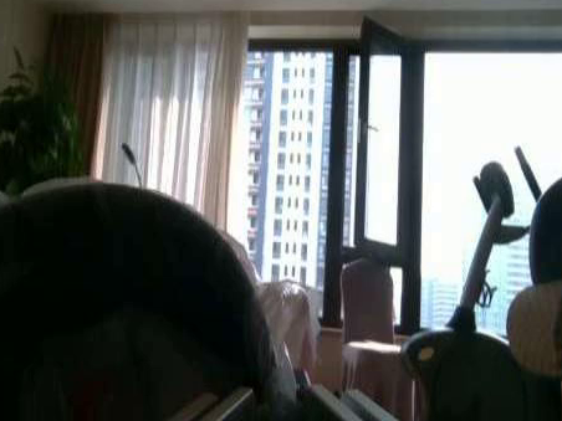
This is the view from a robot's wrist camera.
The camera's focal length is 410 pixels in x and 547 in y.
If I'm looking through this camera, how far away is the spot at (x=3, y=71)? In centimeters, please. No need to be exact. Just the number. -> 292
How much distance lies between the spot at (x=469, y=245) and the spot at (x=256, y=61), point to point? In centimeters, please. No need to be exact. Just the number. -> 209
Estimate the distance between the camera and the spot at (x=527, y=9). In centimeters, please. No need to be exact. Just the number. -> 341
